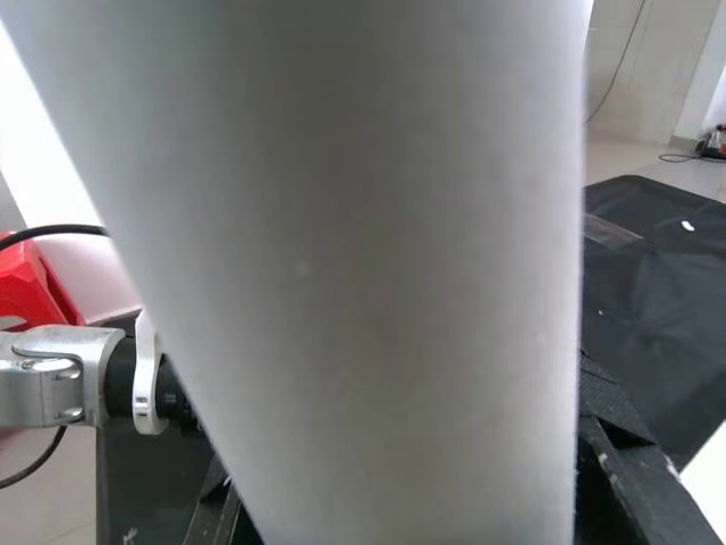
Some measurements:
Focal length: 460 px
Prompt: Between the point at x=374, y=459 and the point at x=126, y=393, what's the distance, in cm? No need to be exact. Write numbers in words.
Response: Twenty-eight centimetres.

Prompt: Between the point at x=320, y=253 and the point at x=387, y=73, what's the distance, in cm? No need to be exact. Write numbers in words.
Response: Two centimetres.

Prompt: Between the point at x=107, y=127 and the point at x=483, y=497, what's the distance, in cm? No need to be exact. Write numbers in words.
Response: Six centimetres.

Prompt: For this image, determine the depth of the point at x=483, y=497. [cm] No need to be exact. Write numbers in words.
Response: Six centimetres.

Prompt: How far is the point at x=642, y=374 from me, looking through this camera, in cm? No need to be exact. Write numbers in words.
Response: Forty-nine centimetres.

